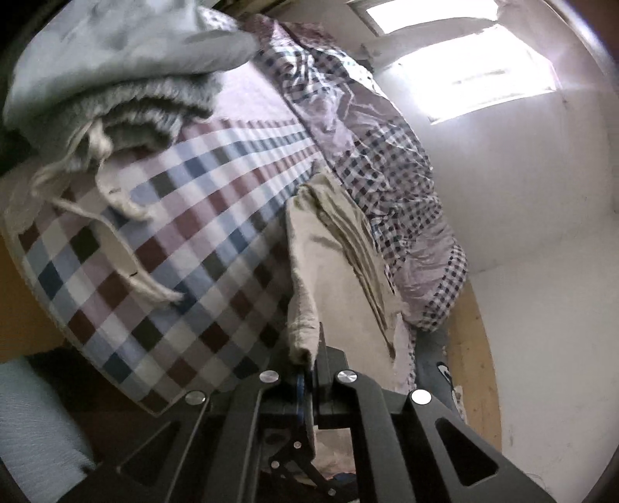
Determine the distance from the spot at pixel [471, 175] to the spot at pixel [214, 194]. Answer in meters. 1.547 m
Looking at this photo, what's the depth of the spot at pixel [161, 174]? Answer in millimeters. 190 mm
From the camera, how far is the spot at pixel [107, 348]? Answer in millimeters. 144 mm
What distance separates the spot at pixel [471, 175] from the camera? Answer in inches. 45.2 in
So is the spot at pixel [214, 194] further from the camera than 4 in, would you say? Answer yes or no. yes
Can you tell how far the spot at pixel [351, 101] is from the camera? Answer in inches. 28.7 in
